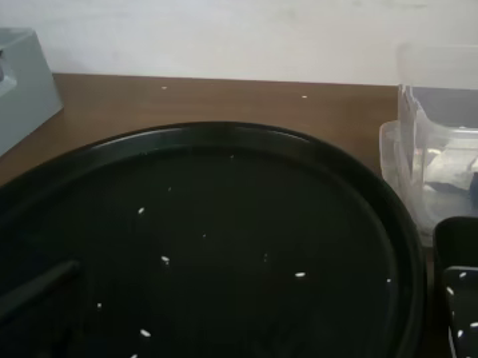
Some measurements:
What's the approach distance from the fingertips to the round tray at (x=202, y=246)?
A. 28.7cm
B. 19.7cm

B

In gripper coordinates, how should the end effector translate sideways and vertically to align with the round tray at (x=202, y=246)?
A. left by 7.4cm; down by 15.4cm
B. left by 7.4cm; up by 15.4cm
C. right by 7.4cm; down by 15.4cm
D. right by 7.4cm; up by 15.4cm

A

